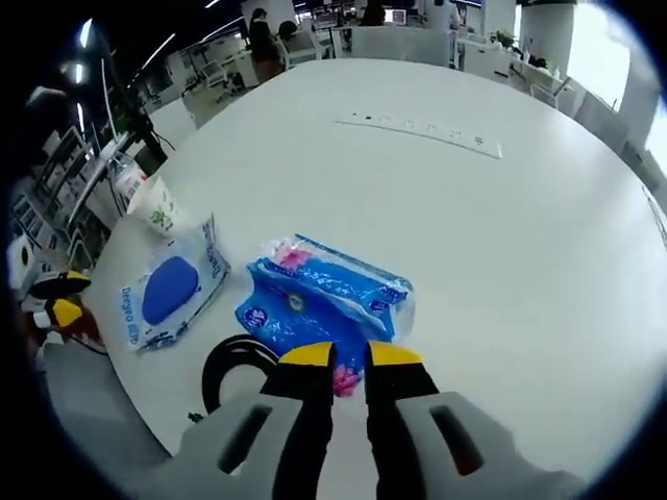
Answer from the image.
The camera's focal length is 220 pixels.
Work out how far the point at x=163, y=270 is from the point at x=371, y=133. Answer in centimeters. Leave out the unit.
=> 36.6
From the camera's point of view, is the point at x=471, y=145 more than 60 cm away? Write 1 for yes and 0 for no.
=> 0
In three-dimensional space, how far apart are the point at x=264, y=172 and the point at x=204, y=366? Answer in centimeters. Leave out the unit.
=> 26.5
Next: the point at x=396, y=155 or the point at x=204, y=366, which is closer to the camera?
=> point at x=204, y=366
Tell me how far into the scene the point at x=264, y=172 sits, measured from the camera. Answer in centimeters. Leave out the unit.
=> 29.7
